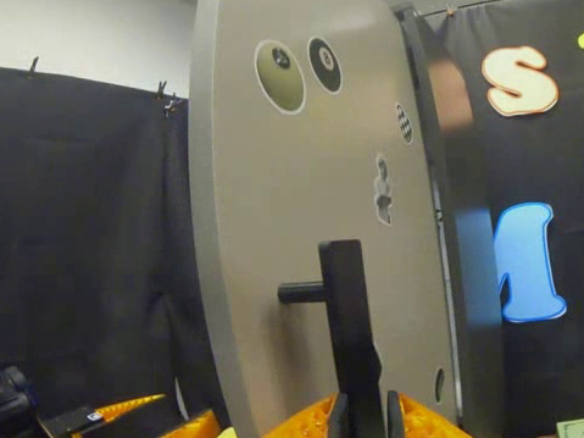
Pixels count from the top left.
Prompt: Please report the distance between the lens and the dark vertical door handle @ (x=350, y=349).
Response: The distance from the camera to the dark vertical door handle @ (x=350, y=349) is 4.9 inches.

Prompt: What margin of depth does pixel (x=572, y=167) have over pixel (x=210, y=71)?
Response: In this image, pixel (x=572, y=167) is behind pixel (x=210, y=71) by roughly 20.8 inches.

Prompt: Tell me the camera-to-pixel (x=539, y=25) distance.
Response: The estimated depth of pixel (x=539, y=25) from the camera is 27.7 inches.

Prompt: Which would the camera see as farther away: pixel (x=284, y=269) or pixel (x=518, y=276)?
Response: Of pixel (x=284, y=269) and pixel (x=518, y=276), the camera is farther from pixel (x=518, y=276).

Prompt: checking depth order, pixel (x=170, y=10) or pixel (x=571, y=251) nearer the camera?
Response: Between pixel (x=170, y=10) and pixel (x=571, y=251), the one that comes first in depth is pixel (x=571, y=251).

